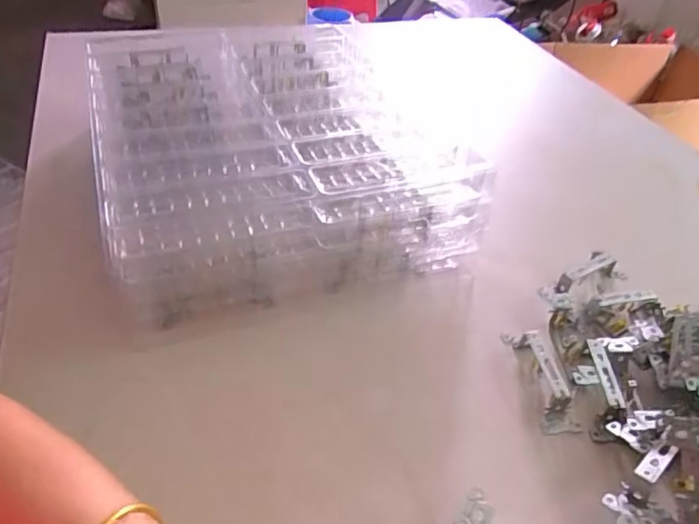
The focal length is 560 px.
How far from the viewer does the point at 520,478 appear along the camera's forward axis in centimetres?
41.5

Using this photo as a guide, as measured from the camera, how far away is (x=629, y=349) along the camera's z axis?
0.493 m

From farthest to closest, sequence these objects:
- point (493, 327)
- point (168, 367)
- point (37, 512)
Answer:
point (493, 327), point (168, 367), point (37, 512)

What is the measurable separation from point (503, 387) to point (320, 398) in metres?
0.158

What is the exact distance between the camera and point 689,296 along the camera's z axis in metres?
0.591

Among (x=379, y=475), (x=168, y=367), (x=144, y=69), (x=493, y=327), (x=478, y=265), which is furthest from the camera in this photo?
(x=144, y=69)

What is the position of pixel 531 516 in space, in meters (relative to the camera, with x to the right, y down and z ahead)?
(0.128, 0.179, 0.392)

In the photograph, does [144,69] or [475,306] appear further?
[144,69]

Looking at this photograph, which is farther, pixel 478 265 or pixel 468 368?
pixel 478 265

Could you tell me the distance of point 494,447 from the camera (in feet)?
1.422

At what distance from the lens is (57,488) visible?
11.87 inches

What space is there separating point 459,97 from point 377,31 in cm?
27.7

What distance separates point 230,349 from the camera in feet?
1.580

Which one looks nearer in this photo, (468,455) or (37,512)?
(37,512)

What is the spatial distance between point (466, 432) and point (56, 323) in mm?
353

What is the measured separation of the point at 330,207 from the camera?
1.652ft

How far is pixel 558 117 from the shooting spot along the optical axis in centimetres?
116.3

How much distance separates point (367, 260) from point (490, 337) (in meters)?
0.137

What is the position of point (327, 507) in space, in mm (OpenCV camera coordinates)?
(-15, 169, 384)

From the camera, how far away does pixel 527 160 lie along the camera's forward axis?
1261 millimetres

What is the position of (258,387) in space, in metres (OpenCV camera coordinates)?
(-0.074, 0.103, 0.454)

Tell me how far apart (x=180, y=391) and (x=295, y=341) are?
0.342 feet

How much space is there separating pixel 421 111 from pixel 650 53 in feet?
5.495
